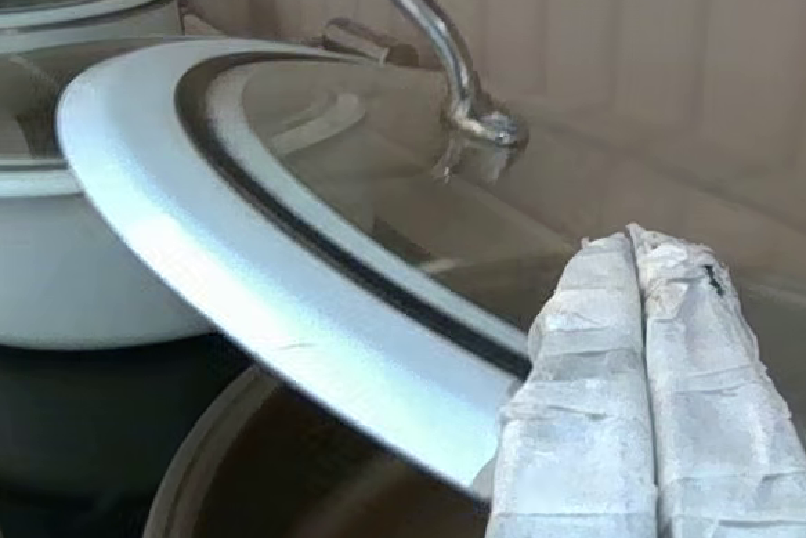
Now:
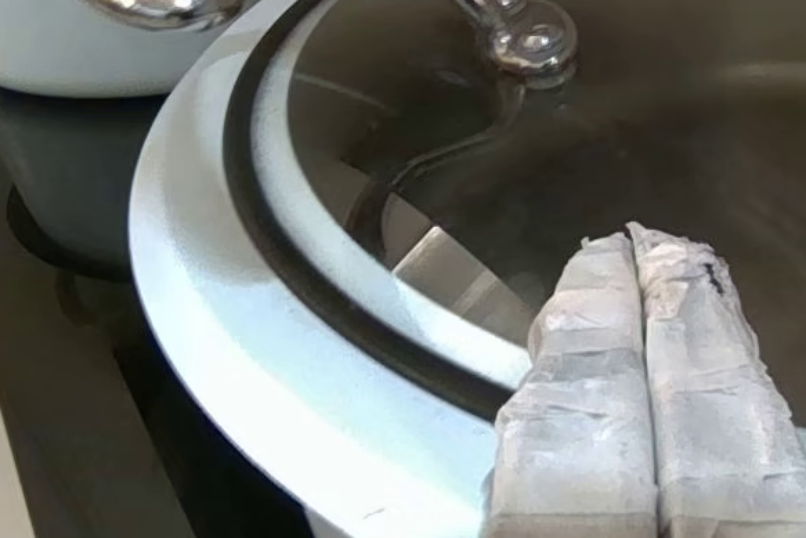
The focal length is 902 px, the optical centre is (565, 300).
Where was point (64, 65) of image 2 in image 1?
[13, 323]
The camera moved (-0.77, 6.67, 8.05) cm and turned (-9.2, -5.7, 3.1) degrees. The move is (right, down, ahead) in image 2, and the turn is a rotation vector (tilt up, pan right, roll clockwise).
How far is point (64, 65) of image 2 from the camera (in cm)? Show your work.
Match in image 1: (13, 323)
Lens distortion: small
Without the rotation = (13, 323) rotated by (9.2, 5.7, -3.1) degrees = (125, 206)
Parallax in y = 206 − 65 = 141 px
Pixels from centre = 206 − 300 = -94 px
Depth = (focal length × move down − pixels from centre × move ahead) ÷ parallax = (902 × 6.67 − (-94) × 8.05) ÷ 141 = (6016.34 − (-756.7)) ÷ 141 = 6773.04 ÷ 141 = 48.0 cm
